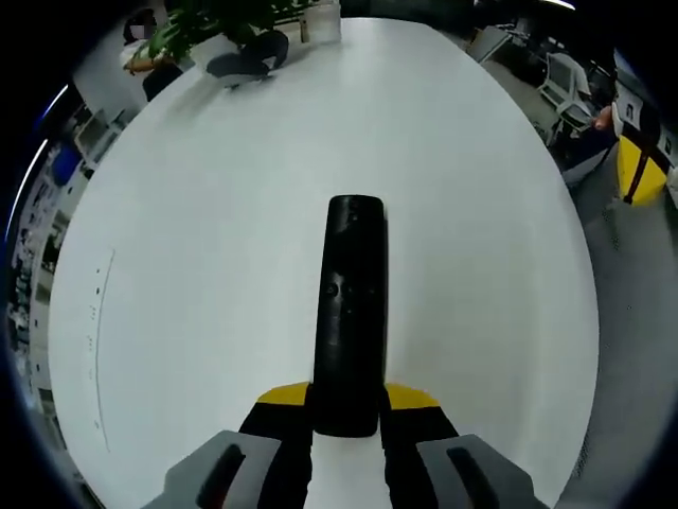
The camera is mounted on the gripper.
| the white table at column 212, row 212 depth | 17 cm |
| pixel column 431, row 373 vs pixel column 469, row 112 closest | Pixel column 431, row 373 |
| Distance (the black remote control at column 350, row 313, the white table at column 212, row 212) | 15 cm |
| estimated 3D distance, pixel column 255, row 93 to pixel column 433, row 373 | 41 cm |
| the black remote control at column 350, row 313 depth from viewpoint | 12 cm |
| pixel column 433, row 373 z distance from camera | 13 cm |
